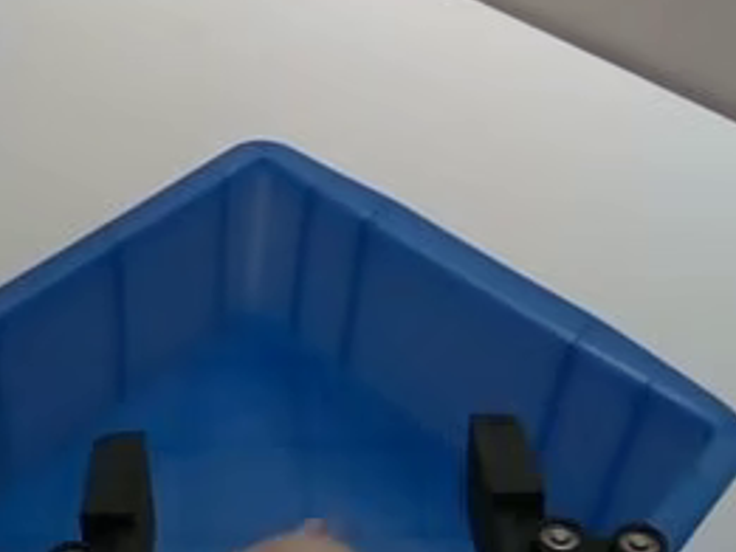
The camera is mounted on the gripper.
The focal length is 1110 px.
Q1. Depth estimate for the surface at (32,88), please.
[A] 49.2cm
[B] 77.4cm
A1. A

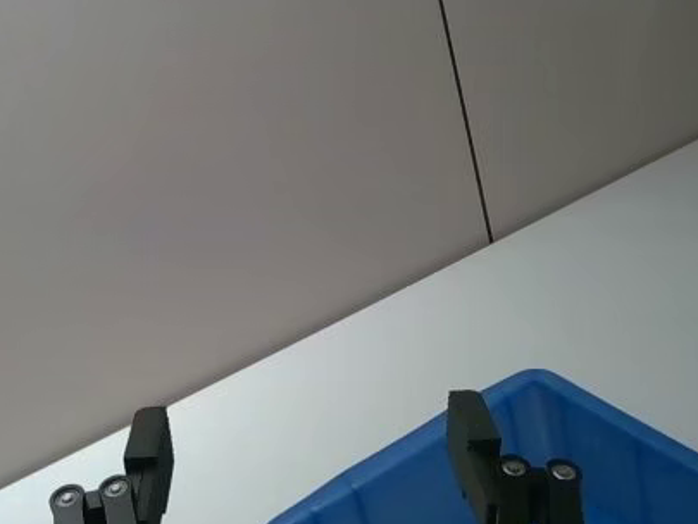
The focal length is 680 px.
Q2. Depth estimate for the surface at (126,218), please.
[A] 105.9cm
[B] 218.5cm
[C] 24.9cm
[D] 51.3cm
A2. D

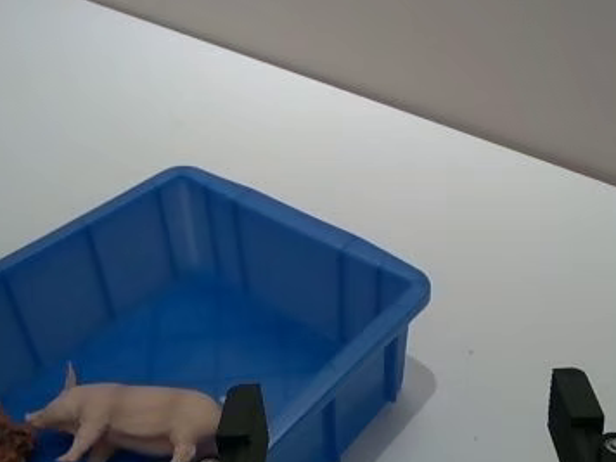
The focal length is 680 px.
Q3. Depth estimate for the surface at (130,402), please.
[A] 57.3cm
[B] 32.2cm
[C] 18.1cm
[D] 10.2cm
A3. B

